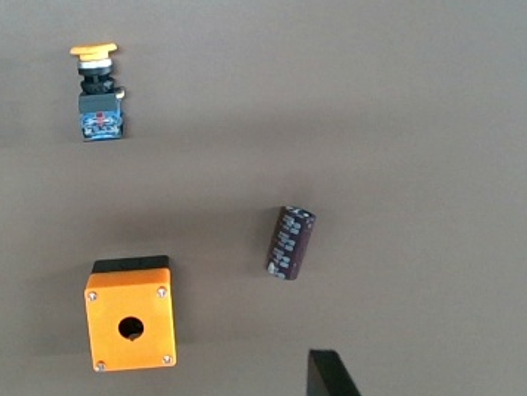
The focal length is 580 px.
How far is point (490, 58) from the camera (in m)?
0.504
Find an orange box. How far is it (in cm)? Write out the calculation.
Position in the image: (128, 294)
Endpoints: (125, 258), (133, 367)
Apparent span = sqrt((133 - 125)**2 + (367 - 258)**2) = 109 px
Actual span ~ 9.5 cm
Depth = focal length * actual span / apparent span = 580 * 9.5 / 109 = 50.6 cm
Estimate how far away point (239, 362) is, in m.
0.566
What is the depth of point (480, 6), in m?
0.494
